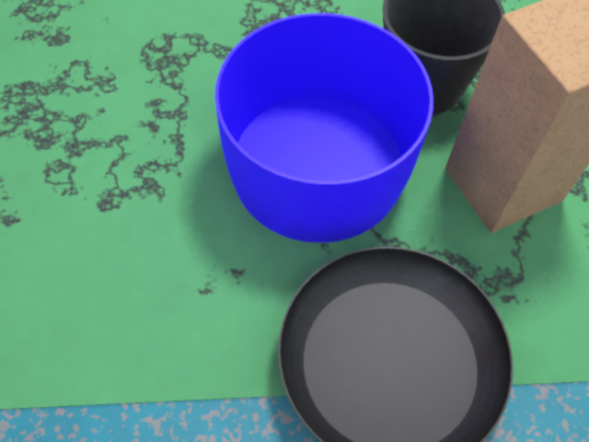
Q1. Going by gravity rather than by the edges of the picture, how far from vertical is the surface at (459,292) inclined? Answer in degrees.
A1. 36°

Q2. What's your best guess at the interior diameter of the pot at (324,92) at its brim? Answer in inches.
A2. 5 in

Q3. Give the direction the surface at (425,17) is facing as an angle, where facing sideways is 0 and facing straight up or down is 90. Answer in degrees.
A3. 10°

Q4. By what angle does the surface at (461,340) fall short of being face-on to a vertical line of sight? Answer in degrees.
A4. 0°

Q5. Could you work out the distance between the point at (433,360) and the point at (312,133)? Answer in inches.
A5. 7 in

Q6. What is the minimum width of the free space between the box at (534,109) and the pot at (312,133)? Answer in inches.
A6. 1 in

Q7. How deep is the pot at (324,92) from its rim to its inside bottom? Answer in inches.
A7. 3 in

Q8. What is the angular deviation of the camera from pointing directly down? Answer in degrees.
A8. 29°

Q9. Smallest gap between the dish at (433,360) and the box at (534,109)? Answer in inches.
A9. 2 in

